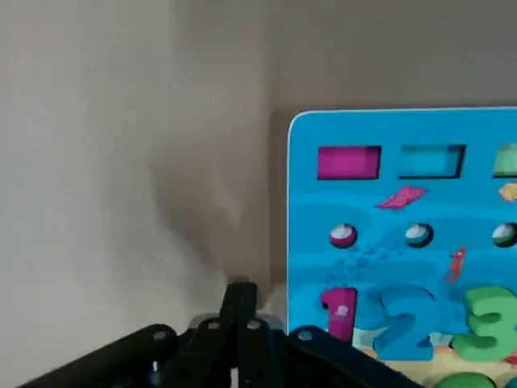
1. Estimate depth: the board.
A. 13 centimetres
B. 23 centimetres
A
